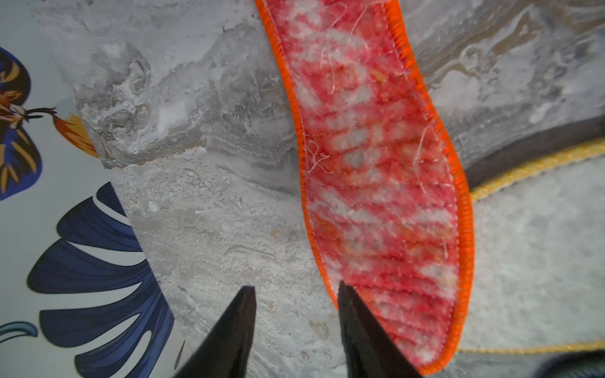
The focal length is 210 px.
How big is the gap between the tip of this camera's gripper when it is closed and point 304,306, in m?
0.072

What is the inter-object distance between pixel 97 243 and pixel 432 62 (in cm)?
32.1

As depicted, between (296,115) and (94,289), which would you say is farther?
(94,289)

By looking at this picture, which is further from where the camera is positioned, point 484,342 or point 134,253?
point 134,253

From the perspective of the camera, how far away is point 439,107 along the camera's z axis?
3.58 inches

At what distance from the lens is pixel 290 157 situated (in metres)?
0.125

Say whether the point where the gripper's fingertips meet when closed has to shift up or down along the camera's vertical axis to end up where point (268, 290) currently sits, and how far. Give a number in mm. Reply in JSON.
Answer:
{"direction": "down", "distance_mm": 31}

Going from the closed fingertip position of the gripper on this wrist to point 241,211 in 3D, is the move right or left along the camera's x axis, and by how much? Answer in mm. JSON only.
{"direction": "left", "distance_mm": 41}

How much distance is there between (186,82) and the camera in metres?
0.139

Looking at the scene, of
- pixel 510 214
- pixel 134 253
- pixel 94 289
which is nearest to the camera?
pixel 510 214

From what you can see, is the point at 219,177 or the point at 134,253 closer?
the point at 219,177

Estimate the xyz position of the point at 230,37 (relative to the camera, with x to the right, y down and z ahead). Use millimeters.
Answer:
(-38, -74, 118)

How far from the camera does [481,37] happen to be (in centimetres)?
8.0

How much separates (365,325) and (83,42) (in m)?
0.257

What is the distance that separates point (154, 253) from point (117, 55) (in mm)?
162

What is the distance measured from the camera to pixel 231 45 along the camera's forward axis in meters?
0.120

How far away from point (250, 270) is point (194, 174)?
8.2cm

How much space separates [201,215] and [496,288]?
18.5cm

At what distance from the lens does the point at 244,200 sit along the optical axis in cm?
14.9

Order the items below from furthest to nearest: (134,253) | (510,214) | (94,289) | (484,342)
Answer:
(134,253)
(94,289)
(484,342)
(510,214)

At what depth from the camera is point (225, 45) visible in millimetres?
121

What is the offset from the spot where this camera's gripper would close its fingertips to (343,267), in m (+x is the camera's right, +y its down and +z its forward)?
(0.027, -0.001, 0.031)

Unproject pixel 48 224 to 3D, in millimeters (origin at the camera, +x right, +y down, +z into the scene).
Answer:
(-224, 39, 190)

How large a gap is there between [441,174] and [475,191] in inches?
0.68

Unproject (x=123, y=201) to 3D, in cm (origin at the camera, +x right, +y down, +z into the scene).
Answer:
(-16.7, 2.0, 20.3)

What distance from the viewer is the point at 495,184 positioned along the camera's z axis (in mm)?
89

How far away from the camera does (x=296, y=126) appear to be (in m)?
0.115
